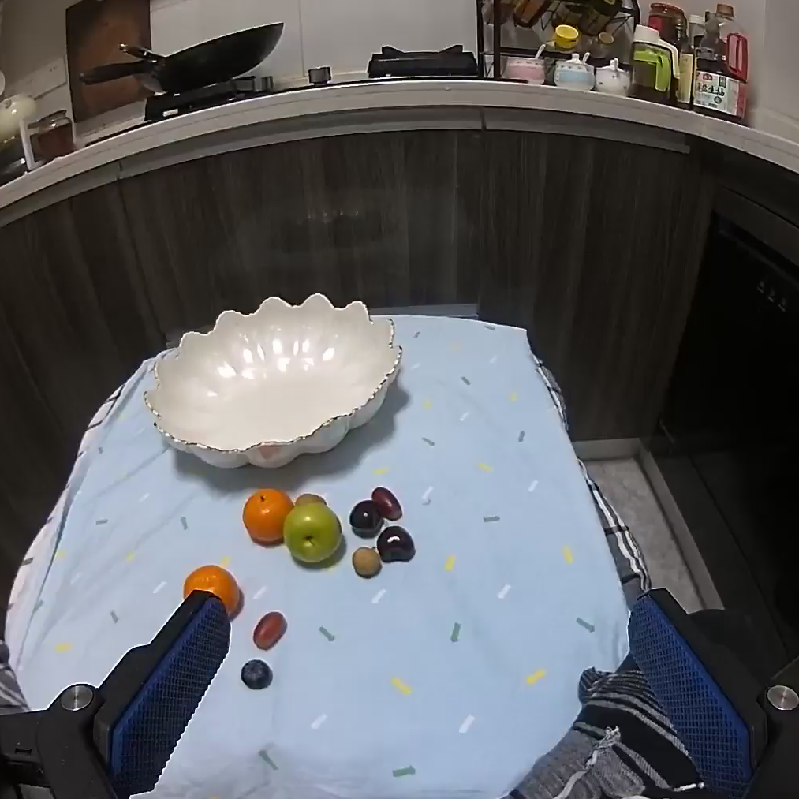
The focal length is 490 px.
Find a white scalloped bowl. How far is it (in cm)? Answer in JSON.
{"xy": [272, 390], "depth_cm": 55.6}
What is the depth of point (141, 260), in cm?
69.0
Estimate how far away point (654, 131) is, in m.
0.595
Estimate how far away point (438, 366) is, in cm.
58.6
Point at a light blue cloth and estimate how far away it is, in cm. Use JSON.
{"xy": [422, 619], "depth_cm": 34.4}
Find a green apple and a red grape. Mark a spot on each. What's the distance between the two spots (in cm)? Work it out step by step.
Green apple: at (311, 532), depth ≈ 36.5 cm
Red grape: at (270, 629), depth ≈ 32.8 cm
Gap across the image ≈ 7.2 cm
Depth gap = 36.5 - 32.8 = 3.7 cm
Distance = √(gap across the image² + depth gap²) = √(7.2² + 3.7²) = 8.1 cm
